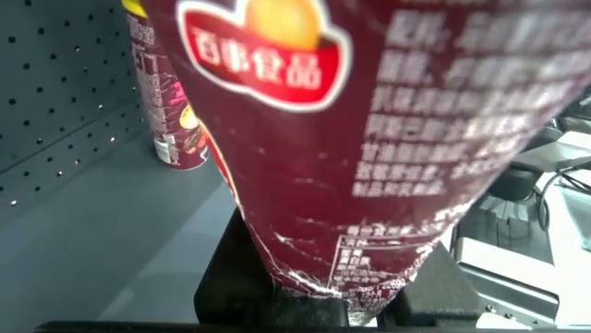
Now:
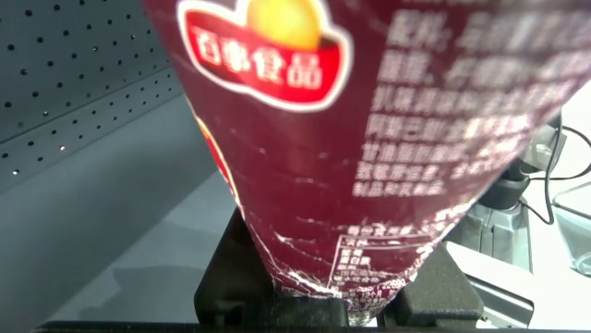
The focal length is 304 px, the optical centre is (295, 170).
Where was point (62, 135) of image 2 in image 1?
[58, 162]
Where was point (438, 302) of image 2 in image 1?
on the gripper
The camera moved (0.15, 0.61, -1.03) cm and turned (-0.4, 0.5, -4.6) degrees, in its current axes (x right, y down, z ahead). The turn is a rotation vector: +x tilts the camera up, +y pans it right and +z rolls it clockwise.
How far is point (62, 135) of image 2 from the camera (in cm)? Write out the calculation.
In image 1: (58, 162)
Lens distortion: small
With the camera's turn undone = (58, 162) rotated by (0.4, -0.5, 4.6) degrees = (55, 141)
Disparity in x = 55 − 62 = -7 px, too small to triangulate
Depth by eye ≈ 31.2 cm
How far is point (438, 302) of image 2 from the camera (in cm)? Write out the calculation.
In image 1: it moves with the camera, so can't triangulate
Depth by eye ≈ 6.8 cm
